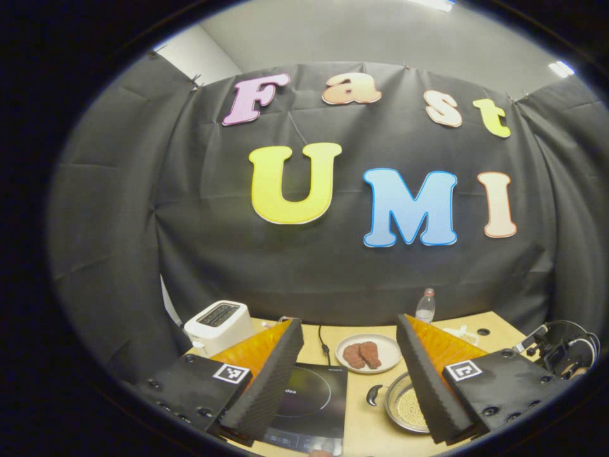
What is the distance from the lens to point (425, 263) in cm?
64.1

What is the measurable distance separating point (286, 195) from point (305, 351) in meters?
0.627

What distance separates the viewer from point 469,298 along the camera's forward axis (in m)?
0.570

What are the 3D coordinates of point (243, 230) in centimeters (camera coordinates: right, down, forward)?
(-23.5, 0.6, 75.1)

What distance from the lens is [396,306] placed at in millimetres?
680

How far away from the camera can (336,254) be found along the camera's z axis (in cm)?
71.1

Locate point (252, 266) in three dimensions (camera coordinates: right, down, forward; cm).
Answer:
(-20.9, 16.4, 76.5)

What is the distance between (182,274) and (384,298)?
90.8 cm

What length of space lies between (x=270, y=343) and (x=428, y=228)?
2.331 feet

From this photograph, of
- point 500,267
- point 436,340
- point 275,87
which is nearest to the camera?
point 436,340

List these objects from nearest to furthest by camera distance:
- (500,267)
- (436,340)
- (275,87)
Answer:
(436,340)
(500,267)
(275,87)

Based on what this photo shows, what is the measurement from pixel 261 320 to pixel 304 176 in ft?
2.274

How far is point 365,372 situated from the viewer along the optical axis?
42.1 centimetres

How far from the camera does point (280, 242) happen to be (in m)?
0.735

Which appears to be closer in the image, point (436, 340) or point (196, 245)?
point (436, 340)

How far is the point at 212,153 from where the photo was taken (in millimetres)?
778

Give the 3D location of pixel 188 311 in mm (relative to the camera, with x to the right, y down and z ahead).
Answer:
(-636, 474, 855)

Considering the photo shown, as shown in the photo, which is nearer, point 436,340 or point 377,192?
point 436,340

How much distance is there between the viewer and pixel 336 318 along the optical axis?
740 millimetres

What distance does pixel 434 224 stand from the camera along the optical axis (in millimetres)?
625

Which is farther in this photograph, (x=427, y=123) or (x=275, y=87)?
(x=275, y=87)

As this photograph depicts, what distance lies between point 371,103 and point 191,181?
2.765 feet

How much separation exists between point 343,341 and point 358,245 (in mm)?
390
